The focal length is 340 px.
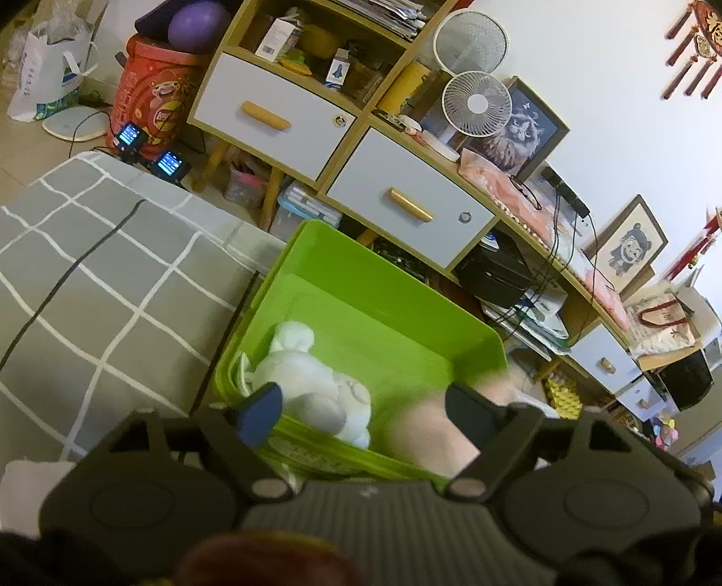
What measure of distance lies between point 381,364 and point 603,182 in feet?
3.728

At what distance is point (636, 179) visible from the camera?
883 mm

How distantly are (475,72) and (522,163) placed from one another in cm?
36.1

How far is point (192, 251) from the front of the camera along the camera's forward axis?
0.904ft

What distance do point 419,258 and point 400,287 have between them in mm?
541

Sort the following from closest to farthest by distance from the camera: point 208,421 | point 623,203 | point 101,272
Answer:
1. point 208,421
2. point 101,272
3. point 623,203

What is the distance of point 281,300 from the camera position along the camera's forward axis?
0.307 metres

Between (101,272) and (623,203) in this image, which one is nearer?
(101,272)

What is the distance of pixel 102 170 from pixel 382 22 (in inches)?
23.03

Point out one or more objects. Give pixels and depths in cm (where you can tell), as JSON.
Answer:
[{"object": "white plush toy", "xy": [312, 383], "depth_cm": 20.7}, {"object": "green plastic bin", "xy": [374, 288], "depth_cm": 34.9}, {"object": "black cable", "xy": [72, 141]}]

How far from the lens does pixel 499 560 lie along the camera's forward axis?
0.126 feet

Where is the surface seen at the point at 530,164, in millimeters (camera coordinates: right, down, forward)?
(521, -471, 919)

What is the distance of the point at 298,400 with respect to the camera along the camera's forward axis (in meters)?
0.170

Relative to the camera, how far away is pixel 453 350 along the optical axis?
39.2 cm

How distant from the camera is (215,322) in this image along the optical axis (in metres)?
0.248

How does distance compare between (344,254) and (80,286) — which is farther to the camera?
(344,254)

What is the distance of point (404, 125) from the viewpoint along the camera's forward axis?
77.5 centimetres

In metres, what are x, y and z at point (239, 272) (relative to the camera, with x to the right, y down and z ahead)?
(-0.121, -0.036, 0.298)
